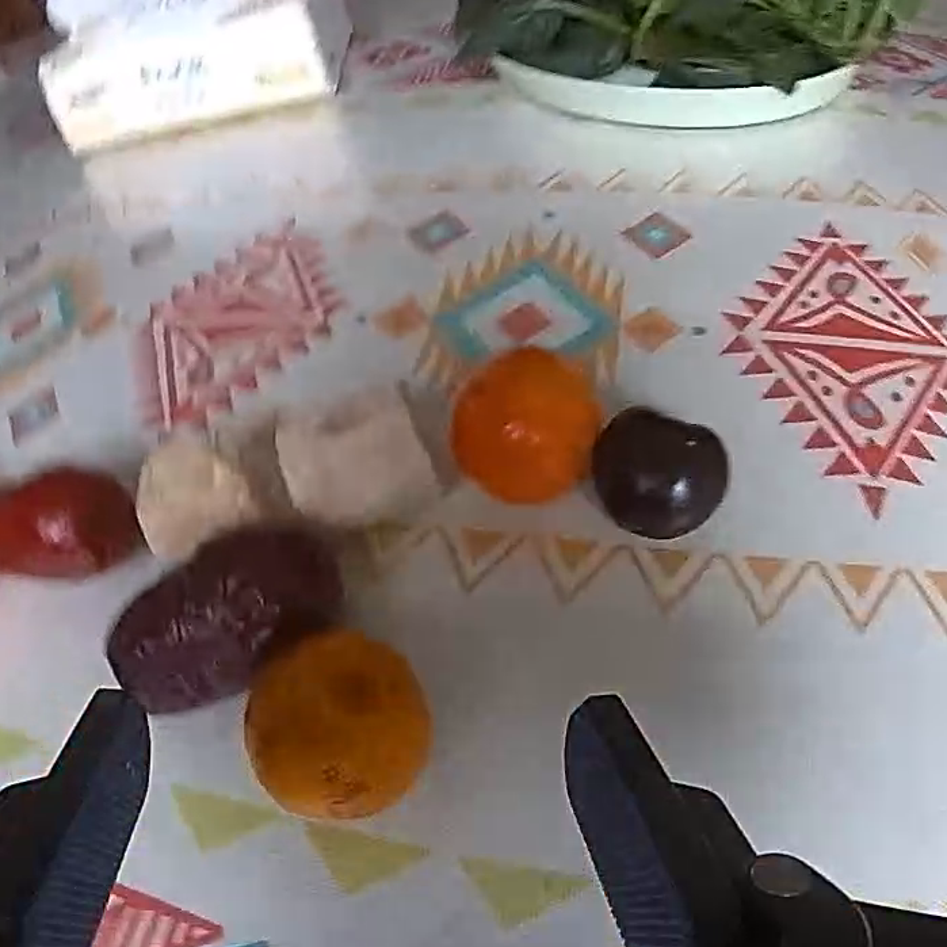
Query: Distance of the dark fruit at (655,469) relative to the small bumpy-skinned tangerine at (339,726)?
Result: Approx. 7.9cm.
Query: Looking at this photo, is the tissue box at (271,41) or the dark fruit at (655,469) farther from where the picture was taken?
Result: The tissue box.
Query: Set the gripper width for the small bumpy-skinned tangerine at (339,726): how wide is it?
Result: Approx. 3.1cm.
